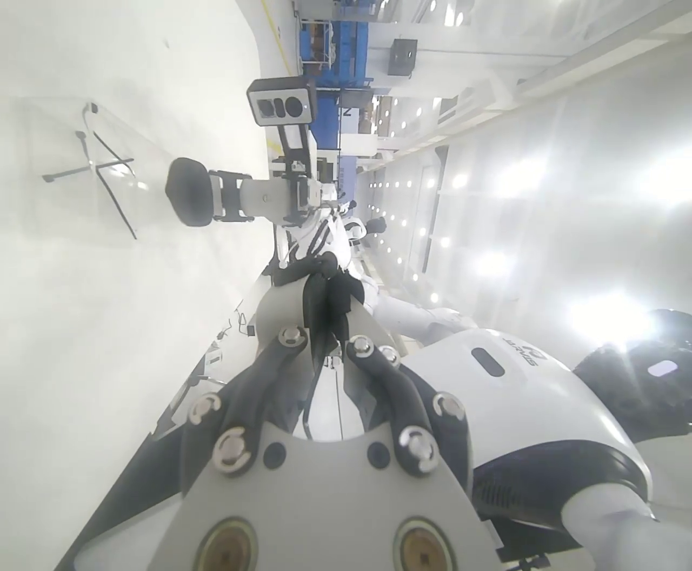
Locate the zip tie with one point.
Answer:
(310, 403)

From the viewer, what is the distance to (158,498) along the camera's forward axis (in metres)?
0.408

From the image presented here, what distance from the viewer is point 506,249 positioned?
14.284ft

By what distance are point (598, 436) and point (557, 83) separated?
5317 millimetres

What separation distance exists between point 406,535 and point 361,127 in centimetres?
646.1

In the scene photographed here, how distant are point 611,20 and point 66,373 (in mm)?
5713

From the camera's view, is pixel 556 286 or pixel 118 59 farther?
pixel 556 286

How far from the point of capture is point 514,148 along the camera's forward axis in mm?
4152

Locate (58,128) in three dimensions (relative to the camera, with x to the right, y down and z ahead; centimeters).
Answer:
(-20.6, -11.6, 18.2)

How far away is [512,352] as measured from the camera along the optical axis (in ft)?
1.326

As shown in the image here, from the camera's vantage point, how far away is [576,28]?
10.698 feet

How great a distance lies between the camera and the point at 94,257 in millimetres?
211

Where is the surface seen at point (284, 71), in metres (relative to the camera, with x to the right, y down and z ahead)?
(-0.674, -2.928, 3.337)

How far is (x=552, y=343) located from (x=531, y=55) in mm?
4447

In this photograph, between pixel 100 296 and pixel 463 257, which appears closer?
pixel 100 296

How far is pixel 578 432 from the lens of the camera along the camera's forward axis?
0.317m

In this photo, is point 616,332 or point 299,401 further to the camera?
point 616,332

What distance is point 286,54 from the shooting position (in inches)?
132.08
